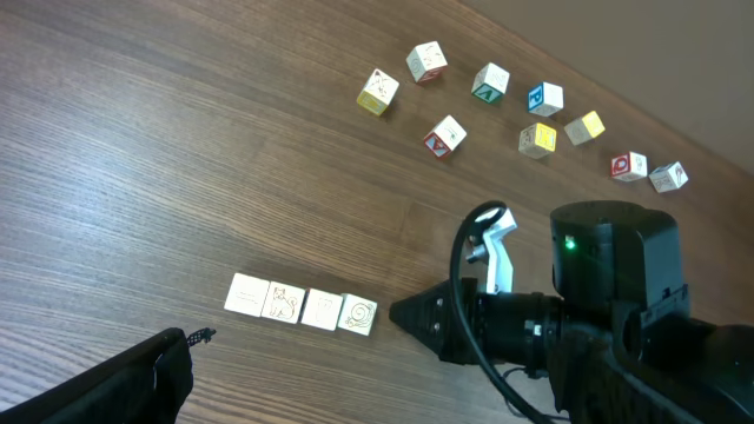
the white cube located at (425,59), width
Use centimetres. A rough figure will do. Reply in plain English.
The white cube located at (425,59) is approximately 4 centimetres in width.
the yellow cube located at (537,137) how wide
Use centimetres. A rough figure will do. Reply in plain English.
Edge to edge, the yellow cube located at (537,137) spans 4 centimetres.
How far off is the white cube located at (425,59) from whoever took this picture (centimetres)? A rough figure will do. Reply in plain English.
By my estimate, the white cube located at (425,59) is 42 centimetres from the camera.
